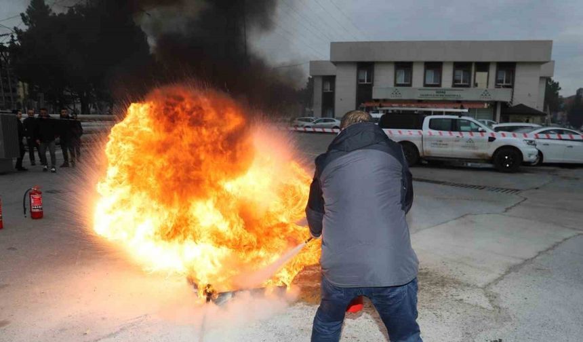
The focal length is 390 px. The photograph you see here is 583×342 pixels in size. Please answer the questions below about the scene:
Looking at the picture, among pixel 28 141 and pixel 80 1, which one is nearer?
pixel 80 1

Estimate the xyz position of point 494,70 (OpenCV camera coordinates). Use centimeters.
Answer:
(1861, -917, 3531)

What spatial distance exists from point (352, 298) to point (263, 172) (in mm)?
2431

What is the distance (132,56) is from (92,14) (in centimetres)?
52

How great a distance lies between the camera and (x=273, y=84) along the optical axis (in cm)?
484

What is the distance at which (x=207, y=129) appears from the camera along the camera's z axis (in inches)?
151

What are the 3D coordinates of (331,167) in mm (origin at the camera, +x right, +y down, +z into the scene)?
(239, -22, 2281)

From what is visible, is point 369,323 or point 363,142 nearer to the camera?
point 363,142

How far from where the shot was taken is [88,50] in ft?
13.0

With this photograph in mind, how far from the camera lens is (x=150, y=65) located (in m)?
4.14

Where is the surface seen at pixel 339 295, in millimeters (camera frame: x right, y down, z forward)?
(285, 732, 2268)

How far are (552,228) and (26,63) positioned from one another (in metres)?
9.04

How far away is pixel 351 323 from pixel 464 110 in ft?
77.6

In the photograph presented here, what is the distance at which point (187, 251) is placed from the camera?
12.3ft

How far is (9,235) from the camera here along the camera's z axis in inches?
223

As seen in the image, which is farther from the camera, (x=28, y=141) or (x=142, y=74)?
(x=28, y=141)

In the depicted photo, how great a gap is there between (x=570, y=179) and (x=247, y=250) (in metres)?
11.9

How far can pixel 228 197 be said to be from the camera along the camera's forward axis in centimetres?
387

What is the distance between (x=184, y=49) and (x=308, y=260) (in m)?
2.65

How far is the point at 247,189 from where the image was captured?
4.27 metres

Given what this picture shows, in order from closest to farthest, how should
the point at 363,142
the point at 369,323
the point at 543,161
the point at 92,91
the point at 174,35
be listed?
the point at 363,142
the point at 369,323
the point at 174,35
the point at 92,91
the point at 543,161

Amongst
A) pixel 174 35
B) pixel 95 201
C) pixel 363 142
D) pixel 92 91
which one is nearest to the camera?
pixel 363 142

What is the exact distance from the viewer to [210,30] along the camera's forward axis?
4102mm
